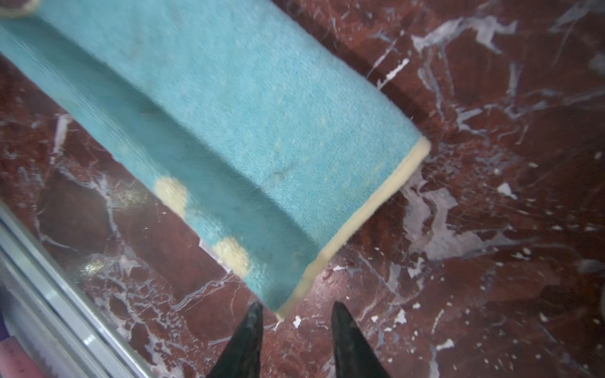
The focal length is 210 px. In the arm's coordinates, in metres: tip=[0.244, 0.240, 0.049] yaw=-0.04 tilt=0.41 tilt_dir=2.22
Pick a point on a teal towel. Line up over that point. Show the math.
Teal towel: pixel (261, 138)
Spot straight below the gripper: (312, 260)
Offset right in the picture ≈ -0.026 m
Offset up in the picture ≈ 0.073 m
Picture right, in the arm's axes = (cos(yaw), sin(yaw)) = (cos(-0.04), sin(-0.04)) = (0.999, -0.040)
Picture up, in the arm's axes = (-sin(yaw), cos(yaw)) = (0.040, 0.999)
Move = offset right · picture right + offset up · picture up = -0.026 · (0.999, -0.040) + 0.073 · (0.040, 0.999) = (-0.023, 0.074) m
Target = tip + move = (0.244, 0.240) + (-0.023, 0.074) = (0.221, 0.314) m
Distance to move = √((-0.023)² + 0.074²) = 0.077 m
Lined up already (within 0.02 m)? 0.077 ≥ 0.02, so no
